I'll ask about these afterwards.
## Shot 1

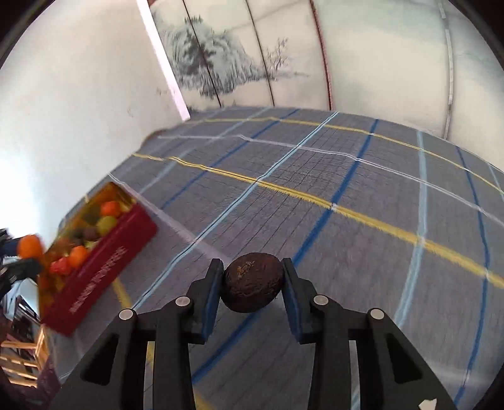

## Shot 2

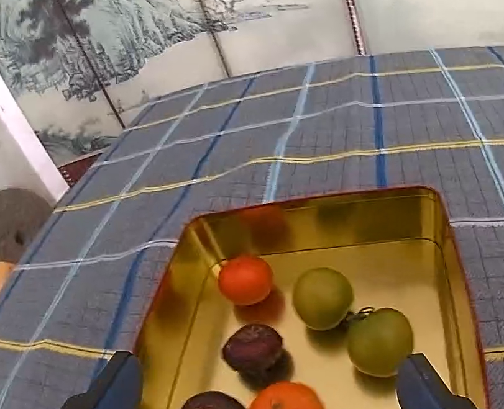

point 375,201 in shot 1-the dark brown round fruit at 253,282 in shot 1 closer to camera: The dark brown round fruit at 253,282 in shot 1.
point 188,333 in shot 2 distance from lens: 0.249 m.
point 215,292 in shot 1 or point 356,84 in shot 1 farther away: Point 356,84 in shot 1.
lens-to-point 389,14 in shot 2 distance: 0.809 m.
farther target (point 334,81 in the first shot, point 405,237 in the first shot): Point 334,81 in the first shot.
